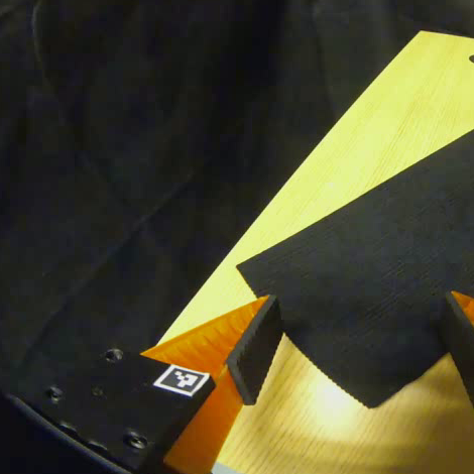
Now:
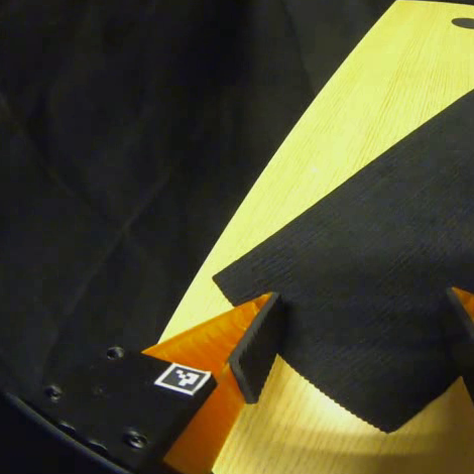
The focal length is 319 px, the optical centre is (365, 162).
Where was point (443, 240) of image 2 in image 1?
[432, 254]
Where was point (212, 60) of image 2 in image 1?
[242, 73]
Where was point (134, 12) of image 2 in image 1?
[176, 21]
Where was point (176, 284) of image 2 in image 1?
[184, 286]
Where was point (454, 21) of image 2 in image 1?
[471, 58]
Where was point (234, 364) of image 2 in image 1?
on the gripper
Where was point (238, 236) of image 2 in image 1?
[256, 239]
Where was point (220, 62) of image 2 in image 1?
[250, 75]
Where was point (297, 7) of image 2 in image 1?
[326, 28]
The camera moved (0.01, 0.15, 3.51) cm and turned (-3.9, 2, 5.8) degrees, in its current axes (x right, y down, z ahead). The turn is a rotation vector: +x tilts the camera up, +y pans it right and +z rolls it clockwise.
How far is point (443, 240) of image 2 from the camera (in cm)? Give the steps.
Same point in image 1: (432, 254)
Lens distortion: too large to triangulate
Depth ≈ 16.1 cm
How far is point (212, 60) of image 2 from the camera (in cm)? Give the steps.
Same point in image 1: (242, 73)
Lens distortion: too large to triangulate
Depth ≈ 46.6 cm
